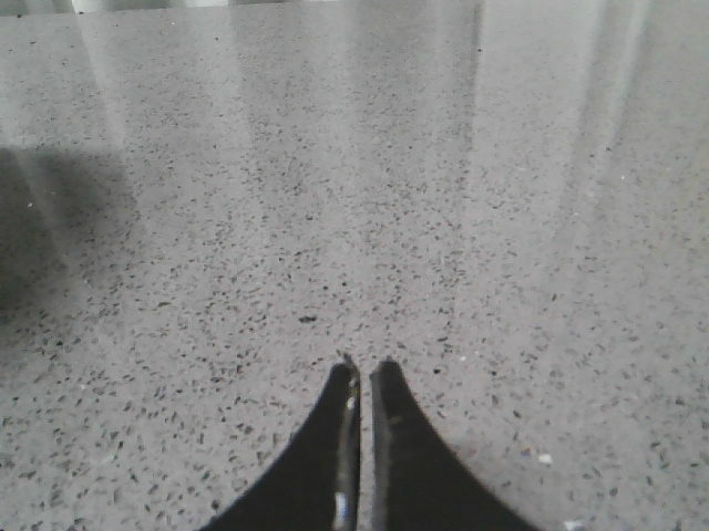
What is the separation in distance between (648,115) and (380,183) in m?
0.17

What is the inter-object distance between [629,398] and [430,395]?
58 millimetres

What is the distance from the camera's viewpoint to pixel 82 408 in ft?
0.54

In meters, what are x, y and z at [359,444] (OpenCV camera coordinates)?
(0.000, 0.032, 0.091)

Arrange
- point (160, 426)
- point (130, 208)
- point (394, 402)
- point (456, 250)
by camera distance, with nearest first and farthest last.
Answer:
point (394, 402) < point (160, 426) < point (456, 250) < point (130, 208)

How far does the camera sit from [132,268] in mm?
220

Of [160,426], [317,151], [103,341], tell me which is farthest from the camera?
[317,151]

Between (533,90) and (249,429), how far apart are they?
30.0 cm

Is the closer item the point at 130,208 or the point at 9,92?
the point at 130,208

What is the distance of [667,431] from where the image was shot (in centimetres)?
15.2

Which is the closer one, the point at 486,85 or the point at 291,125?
the point at 291,125

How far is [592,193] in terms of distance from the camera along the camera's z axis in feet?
0.84

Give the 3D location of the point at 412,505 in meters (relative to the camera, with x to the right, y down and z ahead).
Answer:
(0.007, 0.031, 0.066)

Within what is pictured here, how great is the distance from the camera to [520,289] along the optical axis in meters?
0.20

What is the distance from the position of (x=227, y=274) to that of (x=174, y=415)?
66 mm

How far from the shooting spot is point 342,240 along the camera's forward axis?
231 millimetres

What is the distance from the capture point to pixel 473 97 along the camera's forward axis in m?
0.36

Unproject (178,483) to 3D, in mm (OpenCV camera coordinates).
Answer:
(-47, 61, 144)

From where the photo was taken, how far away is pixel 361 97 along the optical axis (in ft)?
1.19

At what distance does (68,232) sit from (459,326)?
17.6 cm

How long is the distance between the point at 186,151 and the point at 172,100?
8.5 centimetres

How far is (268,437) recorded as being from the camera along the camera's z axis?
154mm

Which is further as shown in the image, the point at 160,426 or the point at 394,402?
the point at 160,426
